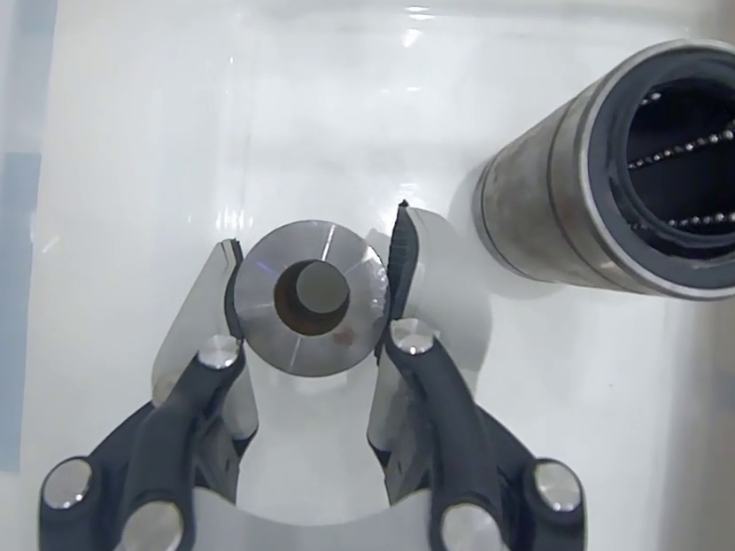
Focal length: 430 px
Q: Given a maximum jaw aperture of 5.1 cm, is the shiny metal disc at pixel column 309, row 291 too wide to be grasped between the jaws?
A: nope
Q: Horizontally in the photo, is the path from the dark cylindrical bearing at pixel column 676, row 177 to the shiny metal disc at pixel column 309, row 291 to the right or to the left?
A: left
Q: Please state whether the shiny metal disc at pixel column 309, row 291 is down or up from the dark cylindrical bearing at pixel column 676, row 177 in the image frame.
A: down
